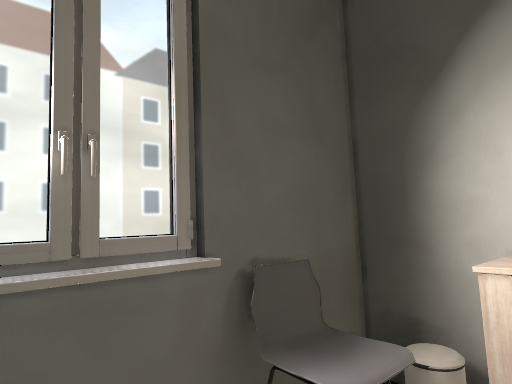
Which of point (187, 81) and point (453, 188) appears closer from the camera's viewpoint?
point (187, 81)

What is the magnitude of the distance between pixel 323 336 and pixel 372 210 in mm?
824

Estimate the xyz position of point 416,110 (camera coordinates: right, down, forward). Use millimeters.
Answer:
(866, -440, 1776)

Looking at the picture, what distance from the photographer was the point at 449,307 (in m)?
1.620

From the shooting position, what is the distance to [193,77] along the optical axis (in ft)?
4.899

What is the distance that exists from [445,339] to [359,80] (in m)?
1.521

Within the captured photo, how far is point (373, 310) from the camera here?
1.942 m

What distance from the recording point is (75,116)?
1.175m

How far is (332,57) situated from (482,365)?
181.1 cm

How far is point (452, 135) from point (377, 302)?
1.006 m

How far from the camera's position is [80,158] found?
3.813ft

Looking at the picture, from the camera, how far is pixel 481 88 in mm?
1539

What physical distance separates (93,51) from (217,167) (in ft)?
2.095

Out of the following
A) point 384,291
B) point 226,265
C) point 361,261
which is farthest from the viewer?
point 361,261

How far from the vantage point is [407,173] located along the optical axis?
1805 millimetres

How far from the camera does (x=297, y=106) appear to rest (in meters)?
1.809

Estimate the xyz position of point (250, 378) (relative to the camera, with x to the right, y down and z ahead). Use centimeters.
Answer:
(-2.4, 81.5, 143.9)

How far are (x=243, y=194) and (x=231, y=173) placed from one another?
0.113 m

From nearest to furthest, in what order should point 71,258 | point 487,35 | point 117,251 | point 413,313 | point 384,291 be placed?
point 71,258 < point 117,251 < point 487,35 < point 413,313 < point 384,291

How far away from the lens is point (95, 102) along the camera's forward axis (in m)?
1.201

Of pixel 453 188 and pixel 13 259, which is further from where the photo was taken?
pixel 453 188

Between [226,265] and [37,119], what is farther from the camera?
[37,119]

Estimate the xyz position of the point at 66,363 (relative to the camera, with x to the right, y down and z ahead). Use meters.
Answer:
(-0.591, 0.535, 1.027)
